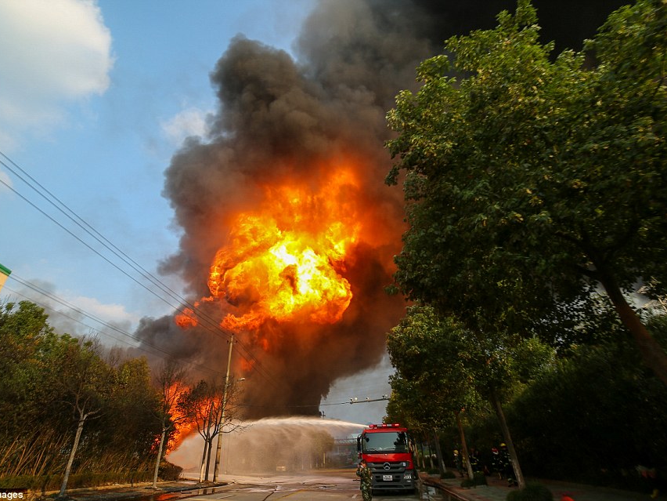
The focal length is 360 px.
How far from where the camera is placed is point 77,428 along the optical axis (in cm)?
1843

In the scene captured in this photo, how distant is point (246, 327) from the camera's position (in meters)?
55.0

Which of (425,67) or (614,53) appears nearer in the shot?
(614,53)

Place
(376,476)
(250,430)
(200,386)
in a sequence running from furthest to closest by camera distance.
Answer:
(250,430) → (200,386) → (376,476)

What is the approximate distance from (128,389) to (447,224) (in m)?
27.7

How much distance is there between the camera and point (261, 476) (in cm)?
4329

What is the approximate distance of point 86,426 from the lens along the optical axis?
21.0m

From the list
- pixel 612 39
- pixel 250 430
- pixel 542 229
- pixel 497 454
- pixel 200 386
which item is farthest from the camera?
pixel 250 430

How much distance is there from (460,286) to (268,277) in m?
45.9

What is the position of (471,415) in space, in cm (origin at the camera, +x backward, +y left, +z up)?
(-3219, -1234, -1479)

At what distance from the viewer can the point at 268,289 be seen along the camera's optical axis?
2124 inches

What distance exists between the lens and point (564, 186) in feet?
26.0

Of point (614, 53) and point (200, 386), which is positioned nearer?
point (614, 53)

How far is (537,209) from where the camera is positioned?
8038mm

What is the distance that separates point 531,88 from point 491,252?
3959 mm

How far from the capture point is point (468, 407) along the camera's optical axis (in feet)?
83.8

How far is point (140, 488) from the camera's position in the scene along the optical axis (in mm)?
23473

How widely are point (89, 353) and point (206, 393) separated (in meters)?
13.3

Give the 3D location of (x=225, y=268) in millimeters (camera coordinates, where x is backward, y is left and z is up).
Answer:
(-55633, 17042, -2815)

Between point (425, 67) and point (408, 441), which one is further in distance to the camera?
point (408, 441)

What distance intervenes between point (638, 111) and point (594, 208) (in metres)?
2.16

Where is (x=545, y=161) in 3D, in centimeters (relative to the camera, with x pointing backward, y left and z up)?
(-863, -506, 214)

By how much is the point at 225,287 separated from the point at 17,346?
3877 cm
